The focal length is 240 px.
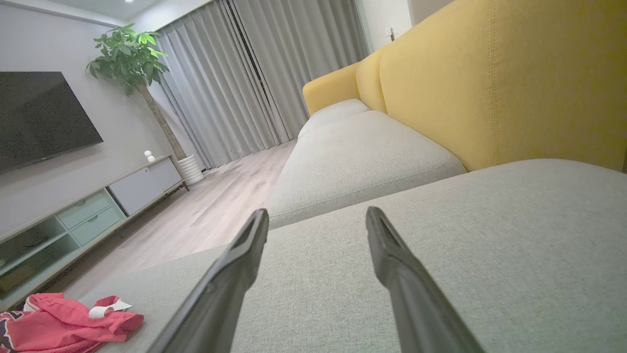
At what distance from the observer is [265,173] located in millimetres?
2456

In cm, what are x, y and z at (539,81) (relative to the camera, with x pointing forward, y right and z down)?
(43.3, 42.1, -21.5)

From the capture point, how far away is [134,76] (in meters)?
2.741

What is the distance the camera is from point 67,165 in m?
2.055

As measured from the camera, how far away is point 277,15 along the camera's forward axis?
3057 millimetres

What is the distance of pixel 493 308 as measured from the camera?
199 millimetres

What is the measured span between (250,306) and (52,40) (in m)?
3.455

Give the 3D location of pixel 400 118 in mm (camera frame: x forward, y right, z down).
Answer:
(1159, 419, -375)

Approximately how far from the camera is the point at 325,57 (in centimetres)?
321.3

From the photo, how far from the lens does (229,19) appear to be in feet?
10.189

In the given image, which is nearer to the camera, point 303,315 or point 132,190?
point 303,315

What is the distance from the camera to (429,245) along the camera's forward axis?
0.287 m

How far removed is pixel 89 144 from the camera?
2.225m

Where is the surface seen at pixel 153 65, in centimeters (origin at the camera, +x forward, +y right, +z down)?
(268.4, -182.5, -148.7)

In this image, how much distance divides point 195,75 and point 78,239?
8.697ft

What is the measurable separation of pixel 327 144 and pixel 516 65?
0.624 meters

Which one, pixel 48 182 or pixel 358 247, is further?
pixel 48 182

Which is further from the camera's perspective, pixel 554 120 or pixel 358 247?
pixel 554 120

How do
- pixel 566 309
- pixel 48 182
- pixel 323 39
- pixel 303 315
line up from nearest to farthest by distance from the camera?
pixel 566 309
pixel 303 315
pixel 48 182
pixel 323 39

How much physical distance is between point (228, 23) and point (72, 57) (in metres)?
1.772

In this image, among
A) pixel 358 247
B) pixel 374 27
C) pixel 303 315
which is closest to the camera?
pixel 303 315

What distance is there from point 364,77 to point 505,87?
1.569m

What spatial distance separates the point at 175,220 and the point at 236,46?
2.509 metres
